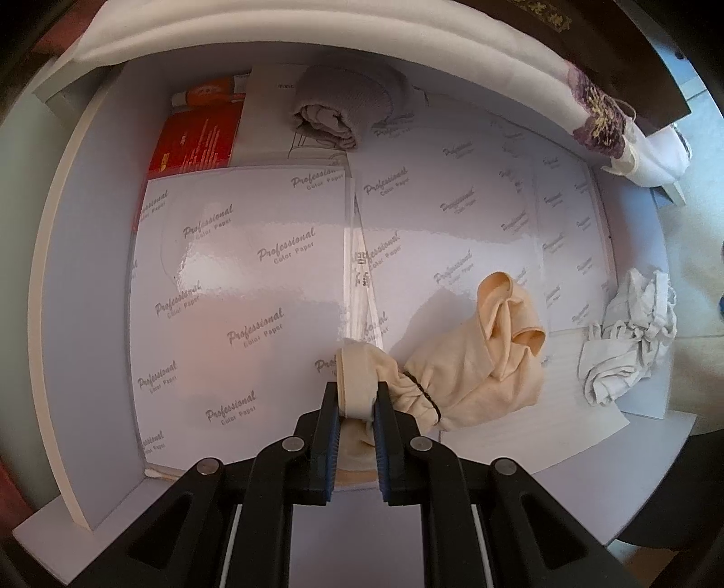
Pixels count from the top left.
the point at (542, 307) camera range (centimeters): 18.9
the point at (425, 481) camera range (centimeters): 6.3
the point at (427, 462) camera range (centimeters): 6.7
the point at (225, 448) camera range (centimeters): 14.6
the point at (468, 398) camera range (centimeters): 13.3
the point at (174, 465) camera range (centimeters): 13.8
